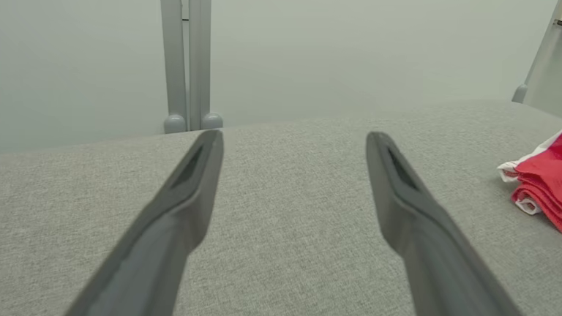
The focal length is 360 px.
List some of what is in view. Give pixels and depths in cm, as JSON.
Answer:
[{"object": "grey post", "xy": [173, 20], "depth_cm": 58.2}]

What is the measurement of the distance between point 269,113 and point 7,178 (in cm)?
50.9

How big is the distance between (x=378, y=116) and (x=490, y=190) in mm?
172

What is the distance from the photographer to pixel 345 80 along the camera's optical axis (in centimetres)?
77.2

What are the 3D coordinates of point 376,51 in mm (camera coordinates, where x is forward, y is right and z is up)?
(759, 208, 233)

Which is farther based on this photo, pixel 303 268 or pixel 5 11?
pixel 5 11

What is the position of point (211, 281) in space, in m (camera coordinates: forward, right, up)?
(0.220, -0.042, -0.073)

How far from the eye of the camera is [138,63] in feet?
1.966

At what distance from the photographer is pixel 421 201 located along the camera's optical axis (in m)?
0.082

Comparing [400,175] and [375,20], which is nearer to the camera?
[400,175]

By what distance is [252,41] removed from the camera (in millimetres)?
644

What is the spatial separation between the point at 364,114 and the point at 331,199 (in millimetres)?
208

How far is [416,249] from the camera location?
0.253ft

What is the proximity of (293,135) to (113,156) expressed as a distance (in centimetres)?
18.3

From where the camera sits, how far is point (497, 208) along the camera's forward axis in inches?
12.23

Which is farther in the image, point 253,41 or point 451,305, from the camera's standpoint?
point 253,41

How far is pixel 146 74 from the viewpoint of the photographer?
0.614m

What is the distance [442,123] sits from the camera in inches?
18.05
